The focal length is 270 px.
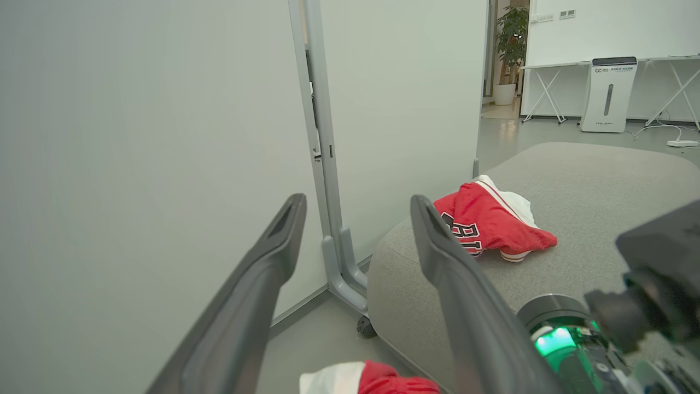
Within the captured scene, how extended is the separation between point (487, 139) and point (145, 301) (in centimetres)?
329.4

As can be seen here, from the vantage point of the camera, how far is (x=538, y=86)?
11.372 feet

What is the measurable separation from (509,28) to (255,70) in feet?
15.291

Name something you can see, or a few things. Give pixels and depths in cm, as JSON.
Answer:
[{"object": "partition post", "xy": [328, 180], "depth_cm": 75.3}, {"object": "seat", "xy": [601, 186], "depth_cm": 62.0}]

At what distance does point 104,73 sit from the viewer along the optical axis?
395 mm

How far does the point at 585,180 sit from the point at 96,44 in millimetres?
1039

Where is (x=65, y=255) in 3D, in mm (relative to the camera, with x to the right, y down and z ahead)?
(-456, 107, 403)

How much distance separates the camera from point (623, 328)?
0.067 meters

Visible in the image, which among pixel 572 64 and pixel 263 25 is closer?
pixel 263 25

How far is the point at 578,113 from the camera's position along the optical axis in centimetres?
321.1

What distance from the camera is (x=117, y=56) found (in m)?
0.401

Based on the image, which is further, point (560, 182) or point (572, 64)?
point (572, 64)

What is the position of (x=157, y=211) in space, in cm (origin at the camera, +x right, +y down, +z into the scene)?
(-35.4, 4.3, 48.3)

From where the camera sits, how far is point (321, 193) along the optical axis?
2.436ft

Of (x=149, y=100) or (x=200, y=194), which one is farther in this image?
(x=200, y=194)

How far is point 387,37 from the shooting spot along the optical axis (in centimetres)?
79.1

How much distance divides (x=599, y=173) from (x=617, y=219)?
0.922ft

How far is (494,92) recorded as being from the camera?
4367mm
